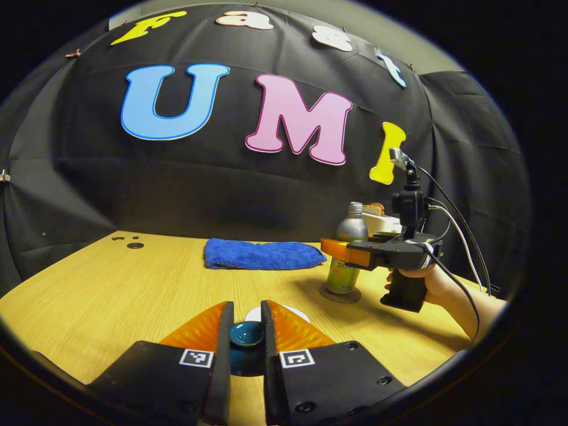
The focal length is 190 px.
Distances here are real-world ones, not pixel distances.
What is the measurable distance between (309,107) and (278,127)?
0.148 meters

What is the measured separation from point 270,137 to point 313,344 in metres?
0.580

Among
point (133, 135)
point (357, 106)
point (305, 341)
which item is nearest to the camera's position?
point (305, 341)

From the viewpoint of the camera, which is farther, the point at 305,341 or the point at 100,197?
the point at 100,197

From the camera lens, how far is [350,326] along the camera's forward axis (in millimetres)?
241

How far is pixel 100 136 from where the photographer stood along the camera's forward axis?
31.2 centimetres

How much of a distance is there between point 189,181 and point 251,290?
1.299 feet

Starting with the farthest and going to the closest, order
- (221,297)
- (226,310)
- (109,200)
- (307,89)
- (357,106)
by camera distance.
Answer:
(357,106)
(307,89)
(109,200)
(221,297)
(226,310)

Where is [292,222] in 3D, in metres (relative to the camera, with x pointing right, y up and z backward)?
(0.032, -0.037, -0.675)

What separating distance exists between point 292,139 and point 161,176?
1.420ft

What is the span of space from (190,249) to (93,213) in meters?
0.398

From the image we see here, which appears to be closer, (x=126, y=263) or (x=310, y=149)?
(x=126, y=263)

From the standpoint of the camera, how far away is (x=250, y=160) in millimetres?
548

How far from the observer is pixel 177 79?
0.354 meters

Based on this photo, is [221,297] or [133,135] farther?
[133,135]

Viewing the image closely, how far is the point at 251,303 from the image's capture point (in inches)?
11.36

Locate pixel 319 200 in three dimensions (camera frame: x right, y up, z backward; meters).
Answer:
(0.133, 0.050, -0.683)

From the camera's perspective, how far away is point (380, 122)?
26.01 inches

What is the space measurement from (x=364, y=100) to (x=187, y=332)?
2.990 feet

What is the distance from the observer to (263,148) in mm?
547

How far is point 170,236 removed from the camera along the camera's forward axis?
0.551 m

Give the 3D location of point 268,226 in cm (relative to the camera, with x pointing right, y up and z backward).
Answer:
(-5.3, -5.2, -64.7)

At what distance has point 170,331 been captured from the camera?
0.165 meters
